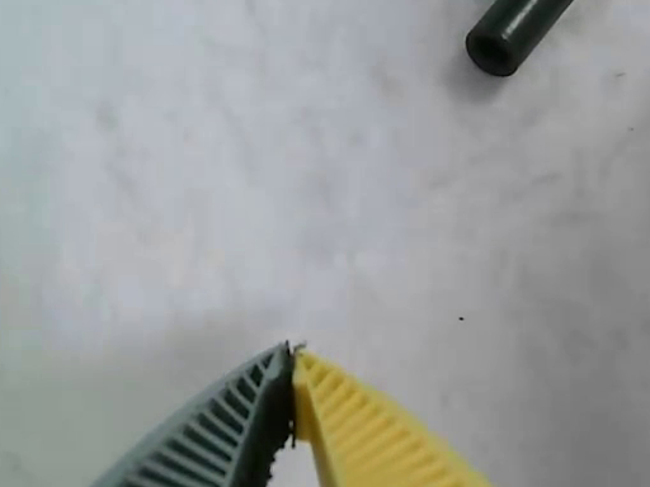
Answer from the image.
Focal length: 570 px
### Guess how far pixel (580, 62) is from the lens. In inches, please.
6.9in

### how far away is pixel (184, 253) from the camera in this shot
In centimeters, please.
16.1cm

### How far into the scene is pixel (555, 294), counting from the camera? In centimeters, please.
15.5cm

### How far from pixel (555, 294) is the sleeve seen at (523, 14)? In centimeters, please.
8.0cm

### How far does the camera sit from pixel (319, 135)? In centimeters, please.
17.1cm

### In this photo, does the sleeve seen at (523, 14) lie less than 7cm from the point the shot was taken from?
No

